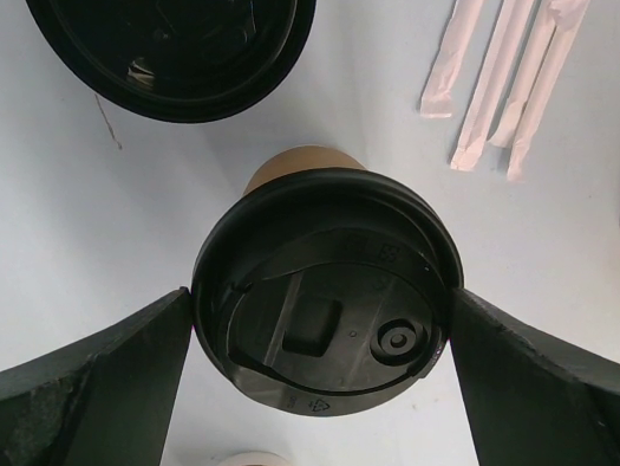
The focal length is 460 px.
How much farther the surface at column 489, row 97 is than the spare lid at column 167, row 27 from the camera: 0.049 meters.
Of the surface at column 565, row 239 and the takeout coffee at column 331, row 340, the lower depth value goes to the takeout coffee at column 331, row 340.
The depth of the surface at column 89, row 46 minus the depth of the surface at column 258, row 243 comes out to 0.020 meters.
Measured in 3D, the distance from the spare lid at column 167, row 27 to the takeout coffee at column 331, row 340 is 0.122 meters.
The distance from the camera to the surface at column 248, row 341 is 0.137 meters.
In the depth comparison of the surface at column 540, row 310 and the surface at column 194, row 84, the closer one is the surface at column 194, row 84.
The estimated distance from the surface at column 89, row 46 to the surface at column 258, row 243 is 0.088 meters.
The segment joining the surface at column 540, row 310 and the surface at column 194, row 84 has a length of 0.231 meters.
